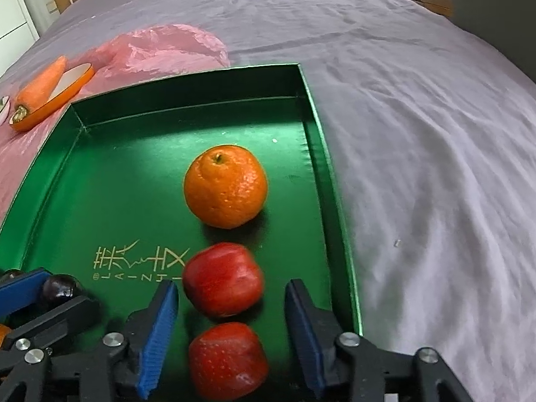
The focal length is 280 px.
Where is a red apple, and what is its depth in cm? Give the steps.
Location: (224, 279)
Endpoints: (189, 299), (256, 263)
Apparent size = sqrt((256 - 189)^2 + (299 - 263)^2) = 76 px
True size ≈ 3.2 cm
Depth = focal length * true size / apparent size = 280 * 3.2 / 76 = 11.8 cm
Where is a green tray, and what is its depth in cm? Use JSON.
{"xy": [103, 200], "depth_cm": 18.4}
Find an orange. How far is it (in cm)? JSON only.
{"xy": [226, 193], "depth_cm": 13.0}
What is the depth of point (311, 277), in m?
0.130
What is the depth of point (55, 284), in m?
0.127
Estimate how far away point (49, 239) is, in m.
0.172
